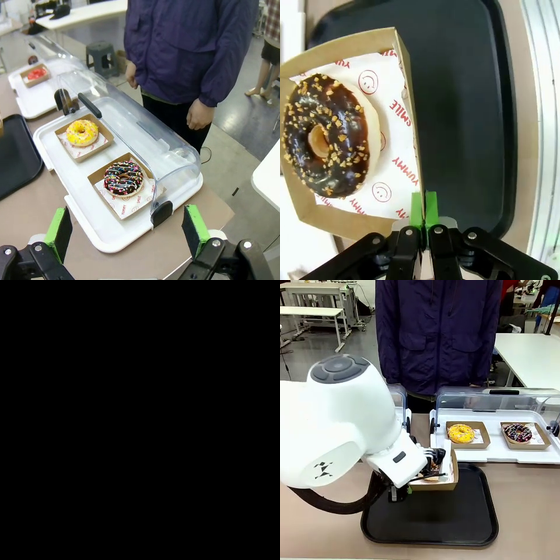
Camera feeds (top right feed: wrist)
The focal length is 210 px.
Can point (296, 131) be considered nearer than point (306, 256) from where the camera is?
Yes

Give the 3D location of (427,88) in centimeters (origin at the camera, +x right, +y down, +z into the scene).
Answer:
(1.0, -6.0, 24.3)

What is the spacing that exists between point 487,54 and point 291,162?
224 millimetres

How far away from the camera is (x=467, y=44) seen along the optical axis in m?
0.223

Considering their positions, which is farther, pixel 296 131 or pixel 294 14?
pixel 294 14

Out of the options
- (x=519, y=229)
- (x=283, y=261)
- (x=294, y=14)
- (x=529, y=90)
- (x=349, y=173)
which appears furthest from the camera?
(x=283, y=261)

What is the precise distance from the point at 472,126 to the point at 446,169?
60 mm

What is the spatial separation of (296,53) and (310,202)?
9.46 inches

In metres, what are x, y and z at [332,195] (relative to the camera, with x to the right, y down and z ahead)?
(-0.061, 0.039, 0.137)

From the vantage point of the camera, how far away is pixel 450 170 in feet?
0.827

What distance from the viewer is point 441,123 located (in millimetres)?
246

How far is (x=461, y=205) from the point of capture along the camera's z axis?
25.5cm

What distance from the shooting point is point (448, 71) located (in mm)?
234

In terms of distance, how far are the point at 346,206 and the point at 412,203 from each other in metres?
0.084

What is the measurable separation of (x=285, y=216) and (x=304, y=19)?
1.201ft

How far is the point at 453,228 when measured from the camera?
0.344 feet

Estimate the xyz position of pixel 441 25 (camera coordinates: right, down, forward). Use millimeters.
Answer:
(27, -136, 226)

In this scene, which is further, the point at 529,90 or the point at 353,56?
the point at 529,90

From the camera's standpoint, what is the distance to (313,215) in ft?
0.582

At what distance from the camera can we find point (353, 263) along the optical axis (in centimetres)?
7.9

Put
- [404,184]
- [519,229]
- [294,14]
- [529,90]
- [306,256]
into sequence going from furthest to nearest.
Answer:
[306,256]
[294,14]
[519,229]
[529,90]
[404,184]

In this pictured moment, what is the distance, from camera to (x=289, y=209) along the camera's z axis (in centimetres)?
33.8

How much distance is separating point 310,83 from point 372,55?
0.153 feet
